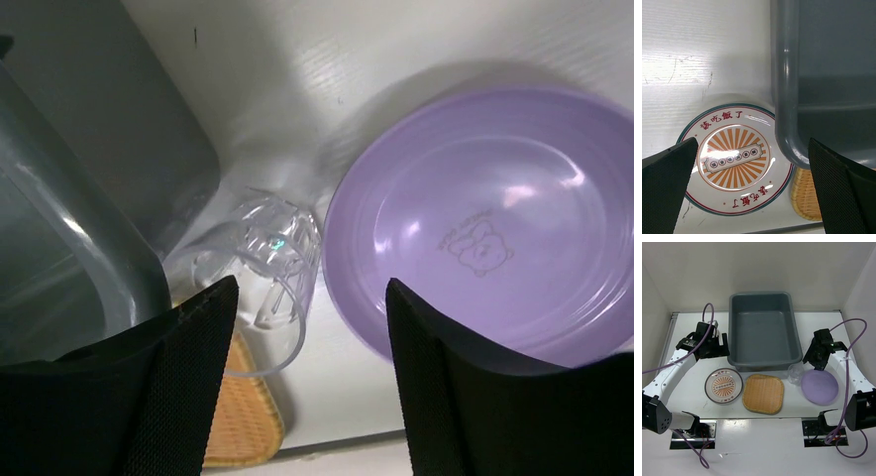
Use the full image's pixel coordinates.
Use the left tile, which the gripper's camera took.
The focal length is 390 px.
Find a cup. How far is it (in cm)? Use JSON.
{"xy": [263, 268], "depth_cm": 28.9}
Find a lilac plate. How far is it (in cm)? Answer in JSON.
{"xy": [485, 228], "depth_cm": 23.9}
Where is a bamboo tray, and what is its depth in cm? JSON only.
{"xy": [244, 426], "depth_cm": 35.2}
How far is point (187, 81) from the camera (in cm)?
23.5
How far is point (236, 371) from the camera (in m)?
0.315
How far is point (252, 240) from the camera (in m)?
0.279
